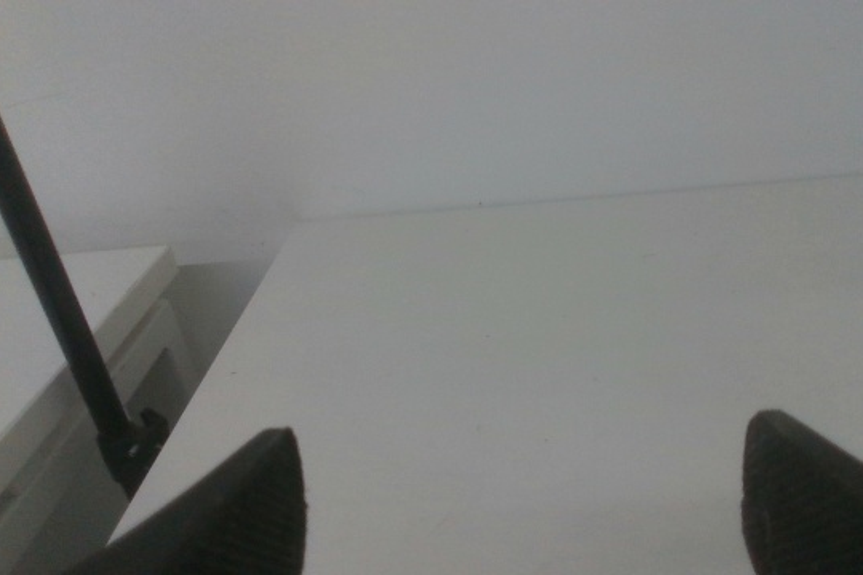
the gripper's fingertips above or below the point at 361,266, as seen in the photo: Below
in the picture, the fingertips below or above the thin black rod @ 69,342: Below
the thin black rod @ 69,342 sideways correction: Left by 259 millimeters
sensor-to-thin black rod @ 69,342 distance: 425 millimeters
